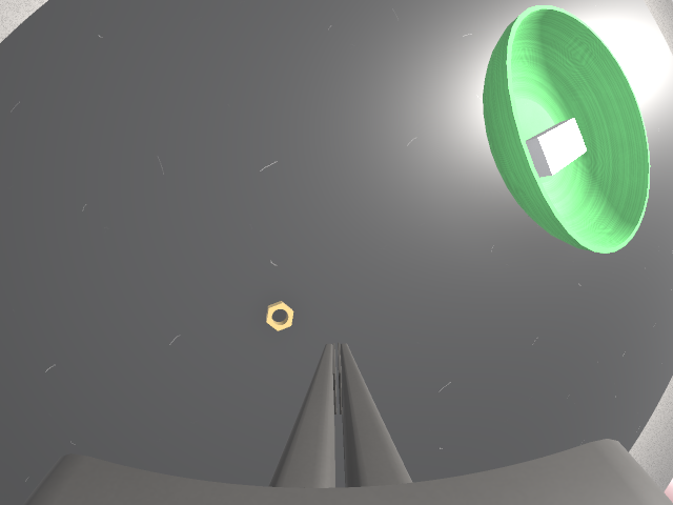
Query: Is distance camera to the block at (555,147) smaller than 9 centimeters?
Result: No
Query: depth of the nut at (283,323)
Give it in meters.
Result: 0.17
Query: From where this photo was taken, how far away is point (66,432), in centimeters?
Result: 15
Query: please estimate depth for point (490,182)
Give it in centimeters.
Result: 21
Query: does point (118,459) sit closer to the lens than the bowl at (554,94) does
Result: Yes
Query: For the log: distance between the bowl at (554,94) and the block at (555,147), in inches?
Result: 2
